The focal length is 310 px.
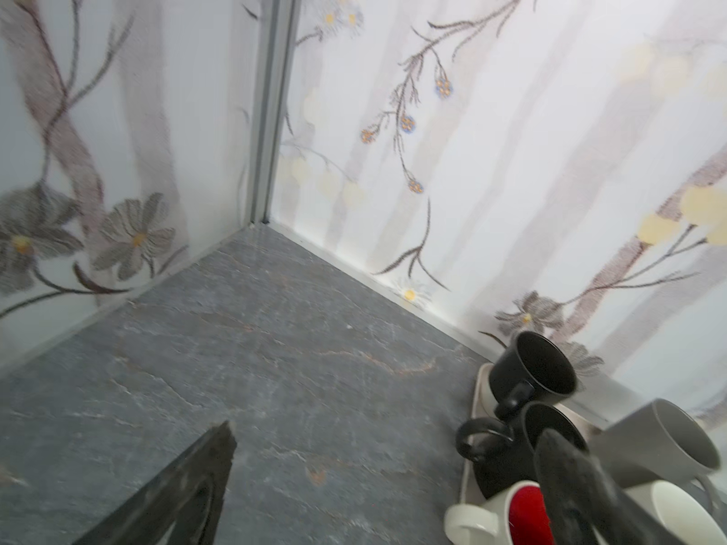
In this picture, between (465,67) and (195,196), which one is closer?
(465,67)

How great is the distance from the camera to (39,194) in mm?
291

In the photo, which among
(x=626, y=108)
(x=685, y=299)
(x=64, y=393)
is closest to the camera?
(x=64, y=393)

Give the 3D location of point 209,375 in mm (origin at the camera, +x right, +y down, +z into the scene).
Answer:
(-164, 104, 341)

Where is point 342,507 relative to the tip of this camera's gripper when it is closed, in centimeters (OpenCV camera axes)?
(-2.4, 15.8, 19.8)

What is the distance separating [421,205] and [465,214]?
0.226 feet

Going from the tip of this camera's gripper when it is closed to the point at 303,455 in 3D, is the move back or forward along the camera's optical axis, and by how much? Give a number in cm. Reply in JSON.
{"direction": "forward", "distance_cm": 21.9}

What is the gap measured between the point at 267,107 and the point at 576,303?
1.778 feet

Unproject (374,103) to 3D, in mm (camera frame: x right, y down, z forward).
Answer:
(17, -224, 428)

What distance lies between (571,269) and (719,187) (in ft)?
0.569

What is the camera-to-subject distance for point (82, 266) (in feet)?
1.169

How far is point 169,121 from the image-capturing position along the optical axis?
0.363m

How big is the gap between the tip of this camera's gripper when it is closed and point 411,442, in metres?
0.299

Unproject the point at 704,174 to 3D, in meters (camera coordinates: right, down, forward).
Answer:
(0.396, -0.107, 0.324)

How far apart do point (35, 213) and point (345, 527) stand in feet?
1.272

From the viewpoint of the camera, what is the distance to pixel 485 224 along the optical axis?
1.465 feet

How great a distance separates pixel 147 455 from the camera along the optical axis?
0.914 feet

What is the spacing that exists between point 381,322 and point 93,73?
403 mm

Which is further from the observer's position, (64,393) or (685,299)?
(685,299)

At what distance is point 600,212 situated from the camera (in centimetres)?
38.2

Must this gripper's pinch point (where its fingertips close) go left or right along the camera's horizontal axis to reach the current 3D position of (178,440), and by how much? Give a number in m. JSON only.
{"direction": "left", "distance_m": 0.174}

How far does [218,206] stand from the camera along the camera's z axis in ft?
1.650

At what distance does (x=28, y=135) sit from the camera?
26.6cm

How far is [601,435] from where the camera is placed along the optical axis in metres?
0.412

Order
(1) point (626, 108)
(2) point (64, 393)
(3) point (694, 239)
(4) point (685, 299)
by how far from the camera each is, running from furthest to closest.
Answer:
1. (4) point (685, 299)
2. (3) point (694, 239)
3. (1) point (626, 108)
4. (2) point (64, 393)

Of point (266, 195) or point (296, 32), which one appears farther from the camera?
point (266, 195)

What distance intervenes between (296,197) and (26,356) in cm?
37.0
